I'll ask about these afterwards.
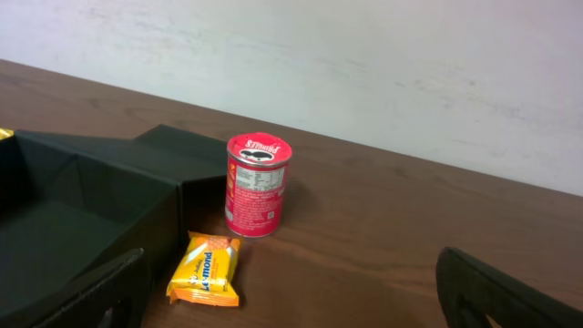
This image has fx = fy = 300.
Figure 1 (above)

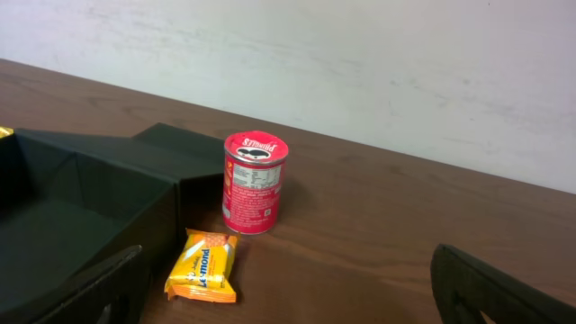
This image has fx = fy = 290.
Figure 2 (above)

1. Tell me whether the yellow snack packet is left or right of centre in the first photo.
left
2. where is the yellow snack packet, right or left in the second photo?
left
